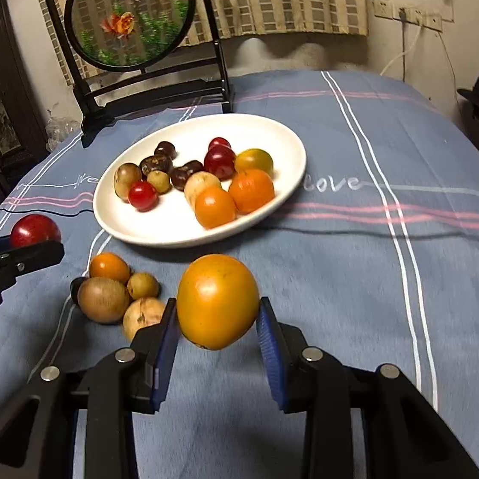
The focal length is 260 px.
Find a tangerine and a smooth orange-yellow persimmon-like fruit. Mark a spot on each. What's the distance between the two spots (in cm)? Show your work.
Tangerine: pixel (250, 190), depth: about 23.2 cm
Smooth orange-yellow persimmon-like fruit: pixel (217, 298), depth: about 9.8 cm
Difference in the image plane: about 7.2 cm
Depth difference = 23.2 - 9.8 = 13.4 cm
Straight-line distance = sqrt(difference in the image plane^2 + depth difference^2) = sqrt(7.2^2 + 13.4^2) = 15.2 cm
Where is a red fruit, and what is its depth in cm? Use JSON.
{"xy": [34, 228], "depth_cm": 15.2}
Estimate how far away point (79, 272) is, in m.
0.256
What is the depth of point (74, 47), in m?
0.404
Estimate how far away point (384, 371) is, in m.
0.061
